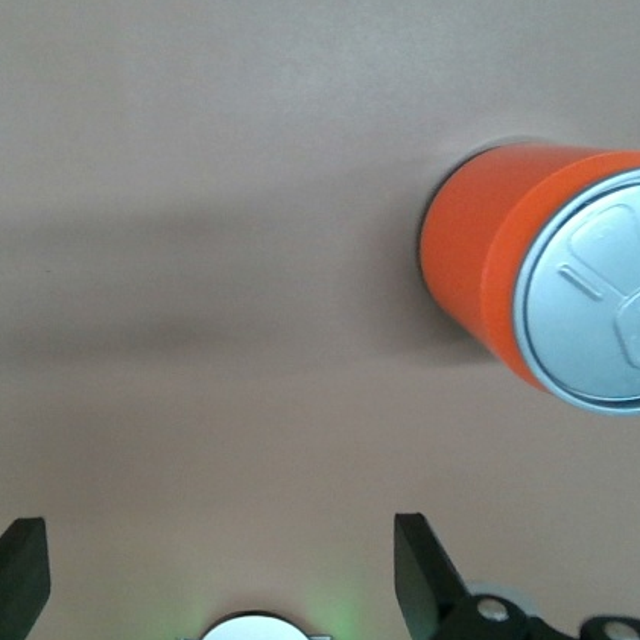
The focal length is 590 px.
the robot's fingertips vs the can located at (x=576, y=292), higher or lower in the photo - lower
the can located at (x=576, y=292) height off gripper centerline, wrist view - up by 0.046 metres
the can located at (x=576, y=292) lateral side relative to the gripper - right
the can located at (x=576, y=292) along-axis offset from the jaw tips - 0.213 metres
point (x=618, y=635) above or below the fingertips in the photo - below
